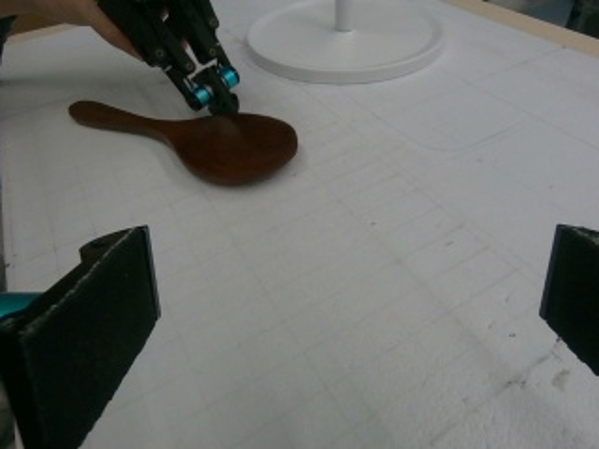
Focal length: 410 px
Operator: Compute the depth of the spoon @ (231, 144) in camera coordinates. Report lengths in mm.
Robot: 292 mm
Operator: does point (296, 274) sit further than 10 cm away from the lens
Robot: Yes
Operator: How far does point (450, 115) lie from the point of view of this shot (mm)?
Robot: 319 mm
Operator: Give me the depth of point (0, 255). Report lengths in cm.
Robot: 34.7 cm
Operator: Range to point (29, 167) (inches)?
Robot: 12.2 in
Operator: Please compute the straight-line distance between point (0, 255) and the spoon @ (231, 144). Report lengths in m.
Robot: 0.228 m
